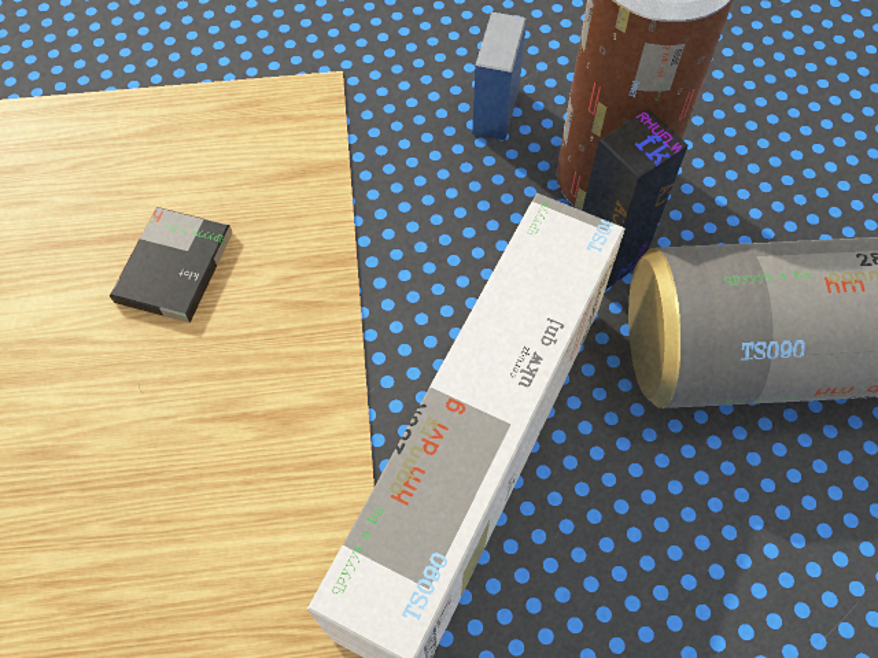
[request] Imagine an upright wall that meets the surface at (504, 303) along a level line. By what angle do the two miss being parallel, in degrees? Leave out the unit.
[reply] 90
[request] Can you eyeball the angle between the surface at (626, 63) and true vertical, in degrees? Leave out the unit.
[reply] 0
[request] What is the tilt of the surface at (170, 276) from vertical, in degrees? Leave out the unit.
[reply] 90
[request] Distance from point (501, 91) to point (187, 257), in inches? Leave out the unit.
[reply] 6.6
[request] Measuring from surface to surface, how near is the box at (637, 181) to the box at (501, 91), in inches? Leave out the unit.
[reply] 2.9
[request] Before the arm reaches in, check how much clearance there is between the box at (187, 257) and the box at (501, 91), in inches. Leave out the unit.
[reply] 5.1
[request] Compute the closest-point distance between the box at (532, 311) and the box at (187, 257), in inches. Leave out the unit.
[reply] 5.0
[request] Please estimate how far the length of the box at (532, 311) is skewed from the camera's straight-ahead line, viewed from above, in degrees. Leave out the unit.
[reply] 27
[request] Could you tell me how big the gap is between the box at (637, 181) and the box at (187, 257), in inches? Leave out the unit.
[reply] 6.4
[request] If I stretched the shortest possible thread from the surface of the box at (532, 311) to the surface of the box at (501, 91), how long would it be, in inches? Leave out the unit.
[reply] 3.3
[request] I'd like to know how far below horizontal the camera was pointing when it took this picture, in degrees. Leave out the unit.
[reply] 63
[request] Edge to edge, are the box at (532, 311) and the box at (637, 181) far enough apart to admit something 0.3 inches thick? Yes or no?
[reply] yes
